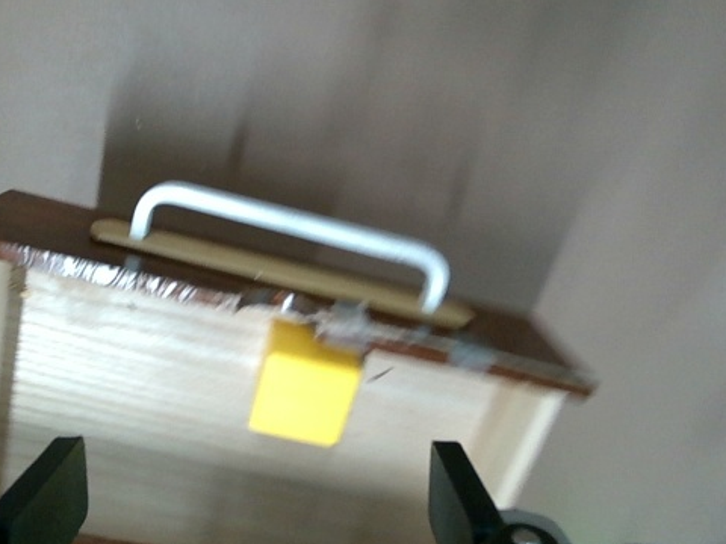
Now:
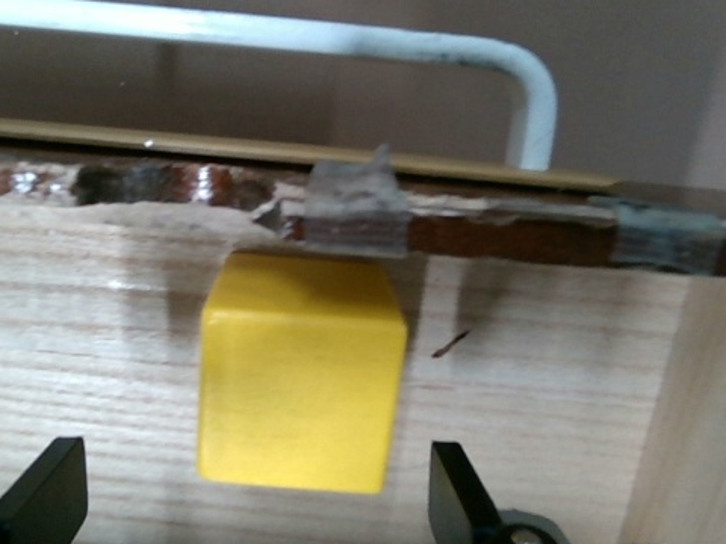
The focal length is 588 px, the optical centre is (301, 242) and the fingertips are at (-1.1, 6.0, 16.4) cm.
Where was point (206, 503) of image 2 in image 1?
[235, 439]
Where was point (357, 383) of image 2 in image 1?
[333, 396]
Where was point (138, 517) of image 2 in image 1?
[195, 441]
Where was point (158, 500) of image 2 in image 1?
[208, 434]
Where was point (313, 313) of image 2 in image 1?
[317, 362]
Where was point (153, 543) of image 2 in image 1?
[201, 456]
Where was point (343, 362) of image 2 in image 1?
[328, 386]
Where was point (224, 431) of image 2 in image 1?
[265, 408]
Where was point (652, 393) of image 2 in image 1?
[478, 416]
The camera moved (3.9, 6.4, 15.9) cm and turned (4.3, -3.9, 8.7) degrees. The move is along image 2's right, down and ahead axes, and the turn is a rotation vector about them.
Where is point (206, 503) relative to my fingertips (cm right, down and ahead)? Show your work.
Same point in image 1: (235, 439)
Lens distortion: small
Corrected for the turn = (235, 439) rotated by (-4.3, 3.9, -8.7) degrees = (308, 493)
Parallax in x = 308 - 206 = 102 px
Pixels from centre = 308 - 301 = 7 px
Depth = (focal length × move right - pixels from centre × move ahead) / parallax = (588 × 3.9 - 7 × 15.9) / 102 = (2293.2 - 111.3) / 102 = 2181.9 / 102 = 21.4 cm
Right of the camera = (x - centre x) × depth / focal length = (206 - 301) × 21.4 / 588 = -3.5 cm
Down from the camera = (y - centre y) × depth / focal length = (503 - 242) × 21.4 / 588 = 9.5 cm
From the fingertips = (right, down, depth) - fingertips = (-3.5, 9.5, 21.4) - (-1.1, 6.0, 16.4) = (-2.4, 3.5, 5.0) cm
Between the fingers? no
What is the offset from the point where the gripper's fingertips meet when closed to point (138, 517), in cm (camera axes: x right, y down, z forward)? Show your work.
Same point in image 1: (195, 441)
Lens distortion: small
Corrected for the turn = (195, 441) rotated by (-4.3, 3.9, -8.7) degrees = (268, 501)
Parallax in x = 268 - 138 = 130 px
Pixels from centre = 268 - 301 = -33 px
Depth = (focal length × move right - pixels from centre × move ahead) / parallax = (588 × 3.9 - (-33) × 15.9) / 130 = (2293.2 - (-524.7)) / 130 = 2817.9 / 130 = 21.7 cm
Right of the camera ≈ -6.1 cm
Down from the camera ≈ 10.3 cm
From the fingertips = (right, down, depth) - fingertips = (-6.1, 10.3, 21.7) - (-1.1, 6.0, 16.4) = (-5.0, 4.3, 5.3) cm
Between the fingers? no
